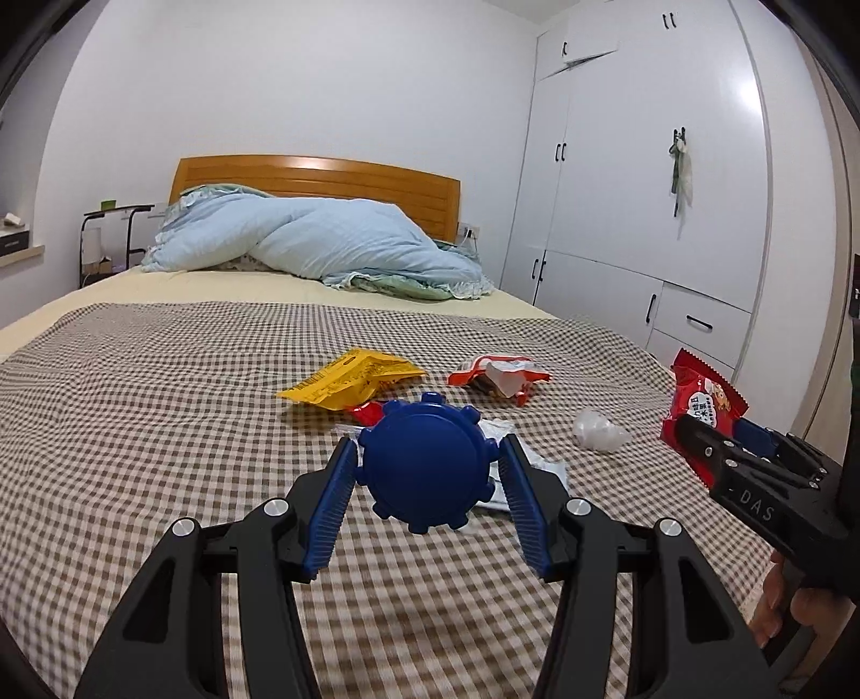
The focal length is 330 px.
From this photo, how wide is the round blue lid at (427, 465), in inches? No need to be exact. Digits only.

2

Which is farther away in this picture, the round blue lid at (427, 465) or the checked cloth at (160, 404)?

checked cloth

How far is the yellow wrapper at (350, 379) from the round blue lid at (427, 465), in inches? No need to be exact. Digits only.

10

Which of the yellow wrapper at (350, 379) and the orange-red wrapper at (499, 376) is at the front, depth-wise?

yellow wrapper

